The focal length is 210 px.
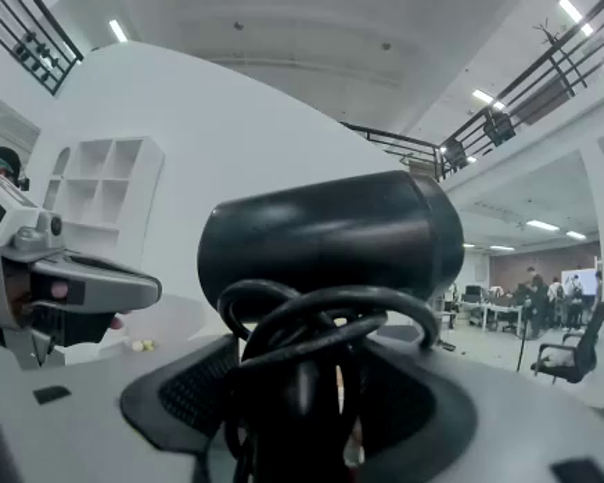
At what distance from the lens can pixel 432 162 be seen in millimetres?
3314

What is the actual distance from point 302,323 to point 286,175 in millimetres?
1397

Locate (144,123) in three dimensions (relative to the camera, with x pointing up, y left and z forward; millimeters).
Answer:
(987, 1311, 1348)

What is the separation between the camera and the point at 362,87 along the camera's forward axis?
13.953 feet

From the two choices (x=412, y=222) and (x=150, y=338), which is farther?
(x=150, y=338)

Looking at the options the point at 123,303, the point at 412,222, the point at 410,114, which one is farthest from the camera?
the point at 410,114

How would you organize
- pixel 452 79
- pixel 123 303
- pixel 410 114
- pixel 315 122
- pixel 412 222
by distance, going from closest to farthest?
pixel 412 222 < pixel 123 303 < pixel 315 122 < pixel 452 79 < pixel 410 114

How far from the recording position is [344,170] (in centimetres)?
143.9

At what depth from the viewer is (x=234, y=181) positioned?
136.6 centimetres

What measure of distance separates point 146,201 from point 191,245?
1.500ft

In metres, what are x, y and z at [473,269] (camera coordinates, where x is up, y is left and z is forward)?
(-0.854, -5.143, 5.336)

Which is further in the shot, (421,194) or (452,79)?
(452,79)

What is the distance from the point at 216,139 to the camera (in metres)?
1.393

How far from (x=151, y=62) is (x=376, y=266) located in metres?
2.733

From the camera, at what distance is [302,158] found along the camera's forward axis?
1.426 metres

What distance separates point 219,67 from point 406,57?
4102 millimetres

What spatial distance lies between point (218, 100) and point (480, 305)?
7.259 m

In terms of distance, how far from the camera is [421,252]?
0.324 ft

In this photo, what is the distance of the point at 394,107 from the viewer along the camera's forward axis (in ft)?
14.804

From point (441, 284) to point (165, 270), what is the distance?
5.001 ft

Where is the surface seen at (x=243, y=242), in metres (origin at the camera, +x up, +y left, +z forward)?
(-0.001, 0.031, 0.108)

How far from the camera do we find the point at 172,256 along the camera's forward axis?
126.2 centimetres

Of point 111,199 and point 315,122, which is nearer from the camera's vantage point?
point 111,199
